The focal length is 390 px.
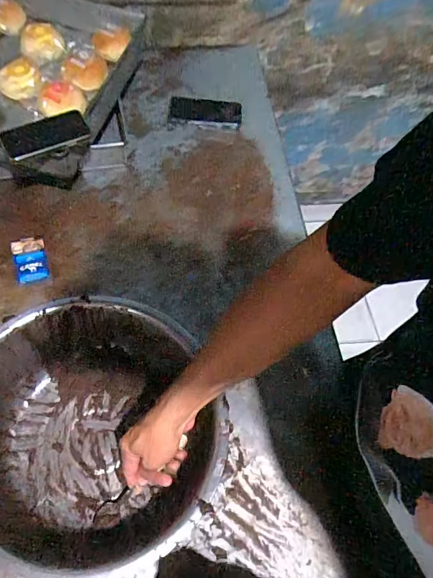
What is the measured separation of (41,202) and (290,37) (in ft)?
2.816

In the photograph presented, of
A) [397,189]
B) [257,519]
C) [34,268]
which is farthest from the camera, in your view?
[34,268]

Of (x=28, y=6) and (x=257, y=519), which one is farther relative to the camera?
(x=28, y=6)

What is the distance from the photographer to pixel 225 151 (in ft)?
2.917

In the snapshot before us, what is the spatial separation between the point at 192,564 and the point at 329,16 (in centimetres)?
137.0

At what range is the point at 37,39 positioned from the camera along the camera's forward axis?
88.4 centimetres

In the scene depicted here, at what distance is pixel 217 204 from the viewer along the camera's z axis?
83.6 cm

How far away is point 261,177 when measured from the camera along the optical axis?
878mm

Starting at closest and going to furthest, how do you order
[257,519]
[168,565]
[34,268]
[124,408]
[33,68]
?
[168,565]
[257,519]
[124,408]
[34,268]
[33,68]

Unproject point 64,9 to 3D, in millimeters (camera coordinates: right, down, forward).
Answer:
(-343, -599, 935)

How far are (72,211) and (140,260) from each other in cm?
17.2

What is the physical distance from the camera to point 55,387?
0.569 meters

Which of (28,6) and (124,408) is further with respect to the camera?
(28,6)

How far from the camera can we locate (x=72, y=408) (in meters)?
0.559

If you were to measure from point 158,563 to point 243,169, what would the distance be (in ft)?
2.430

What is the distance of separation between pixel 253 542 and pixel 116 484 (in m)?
0.210

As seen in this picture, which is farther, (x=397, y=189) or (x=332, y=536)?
(x=332, y=536)

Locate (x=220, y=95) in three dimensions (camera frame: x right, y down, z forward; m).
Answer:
(-0.003, -0.515, 1.190)

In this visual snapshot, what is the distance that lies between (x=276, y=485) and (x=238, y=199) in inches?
21.78

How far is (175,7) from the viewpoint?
3.534 ft

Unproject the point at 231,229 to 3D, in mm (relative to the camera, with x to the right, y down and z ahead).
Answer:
(24, -111, 825)

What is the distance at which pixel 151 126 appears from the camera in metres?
0.996

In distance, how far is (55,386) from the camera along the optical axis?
56.9 centimetres
